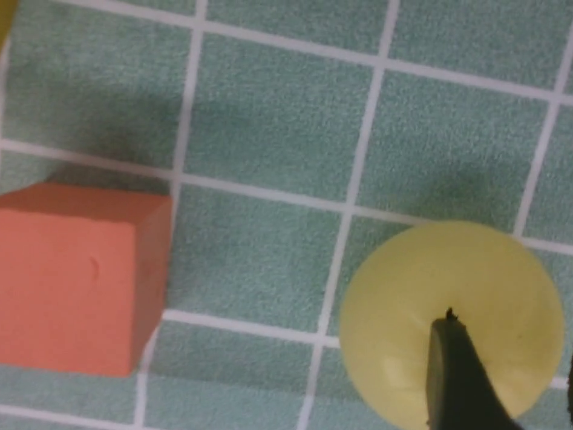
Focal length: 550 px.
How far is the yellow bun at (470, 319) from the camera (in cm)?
12.6
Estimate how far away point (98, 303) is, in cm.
11.7
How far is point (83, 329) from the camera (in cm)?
11.7
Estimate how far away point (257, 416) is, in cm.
16.2
